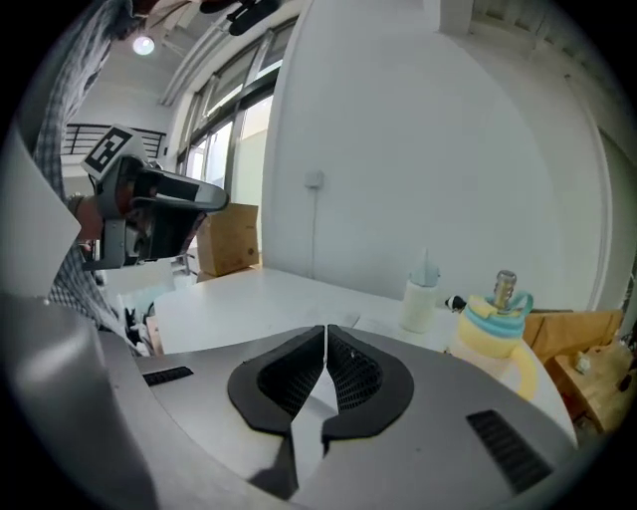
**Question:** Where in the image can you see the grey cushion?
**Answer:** This image doesn't seem to have a grey cushion in it.

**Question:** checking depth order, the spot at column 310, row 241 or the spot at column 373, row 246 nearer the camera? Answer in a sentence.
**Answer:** From the camera's viewpoint, the closer of the spot at column 310, row 241 and the spot at column 373, row 246 is the spot at column 373, row 246.

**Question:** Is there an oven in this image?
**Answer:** no

